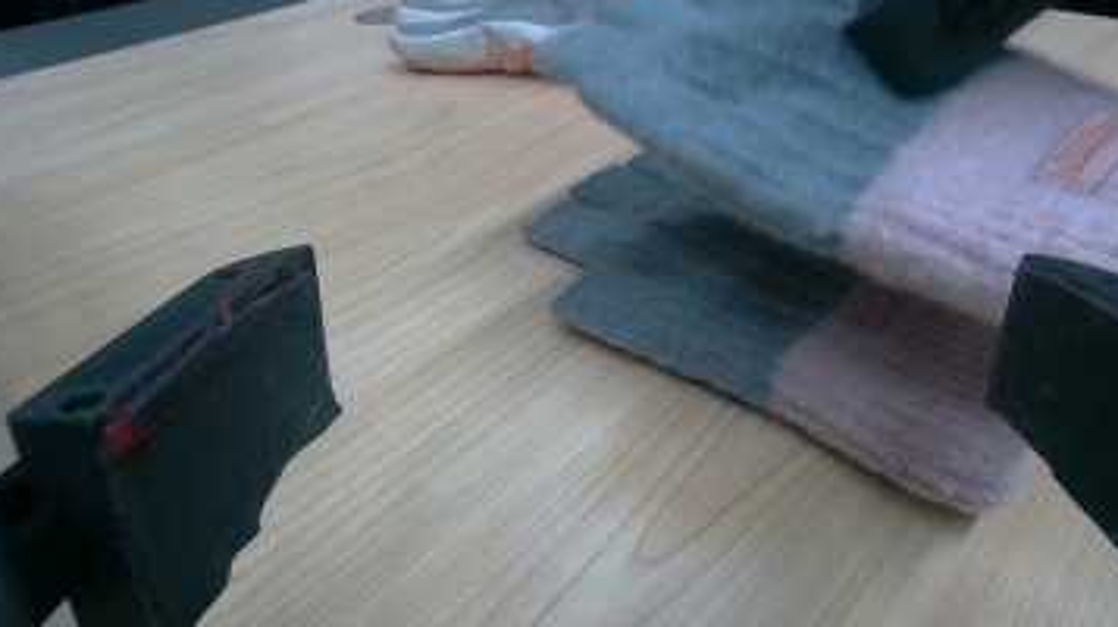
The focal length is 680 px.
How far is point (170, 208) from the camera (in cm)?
26.4
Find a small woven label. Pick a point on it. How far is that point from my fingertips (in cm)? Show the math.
Where the fingertips would meet: pixel (652, 296), depth ≈ 11.4 cm
Small woven label: pixel (1103, 139), depth ≈ 13.3 cm
Forward = object depth - fingertip depth = 13.3 - 11.4 = 1.9 cm
Right of the fingertips ≈ 9.1 cm
Down from the fingertips ≈ -3.0 cm
Total distance = sqrt(forward^2 + right^2 + down^2) = sqrt(1.9^2 + 9.1^2 + (-3.0)^2) = 9.8 cm
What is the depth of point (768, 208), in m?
0.145
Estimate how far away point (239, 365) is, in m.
0.070
